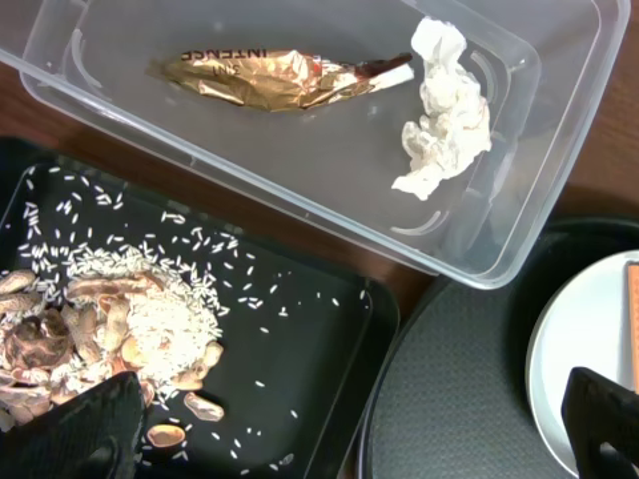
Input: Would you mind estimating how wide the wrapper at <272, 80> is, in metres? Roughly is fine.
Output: About 0.04 m, judging by the image.
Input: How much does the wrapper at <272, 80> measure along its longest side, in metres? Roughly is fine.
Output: Roughly 0.15 m at its longest.
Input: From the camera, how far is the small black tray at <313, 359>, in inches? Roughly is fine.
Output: Estimated at 12 in.
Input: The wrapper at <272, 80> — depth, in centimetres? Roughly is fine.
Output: Its depth is about 28 cm.
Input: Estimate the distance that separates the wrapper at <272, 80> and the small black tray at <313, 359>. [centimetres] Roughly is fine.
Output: Roughly 19 cm.
